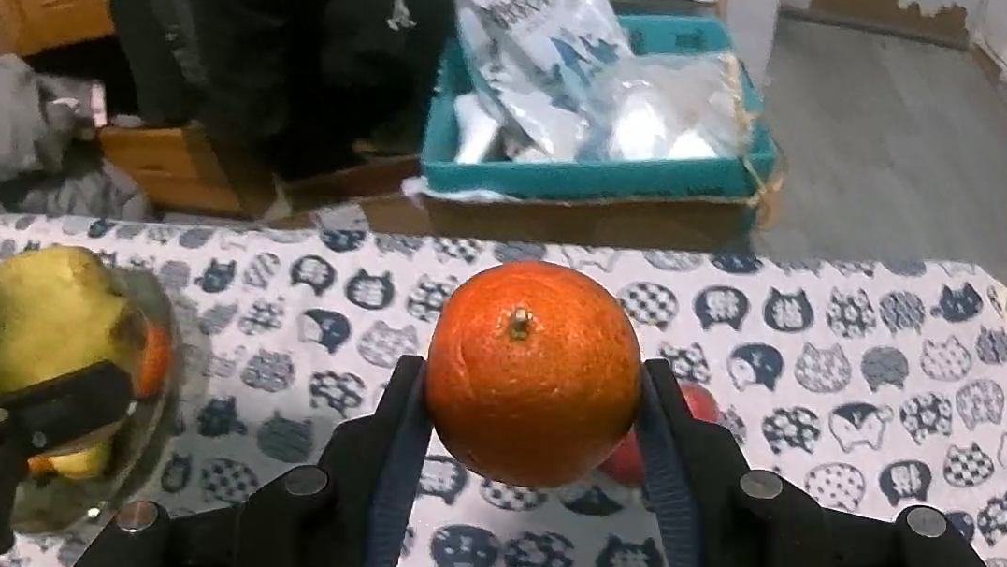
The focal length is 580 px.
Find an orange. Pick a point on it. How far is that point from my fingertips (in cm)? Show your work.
Where the fingertips would meet: at (535, 389), depth ≈ 12.9 cm
Orange: at (532, 361), depth ≈ 9.8 cm
Ahead = object depth - fingertip depth = 9.8 - 12.9 = -3.1 cm
Right of the fingertips ≈ -0.1 cm
Down from the fingertips ≈ -1.4 cm
Total distance = √(ahead² + right² + down²) = √((-3.1)² + (-0.1)² + (-1.4)²) = 3.4 cm
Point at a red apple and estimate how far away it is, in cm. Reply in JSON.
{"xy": [625, 467], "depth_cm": 29.8}
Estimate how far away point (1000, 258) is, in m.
0.856
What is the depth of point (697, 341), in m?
0.385
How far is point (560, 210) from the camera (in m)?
0.581
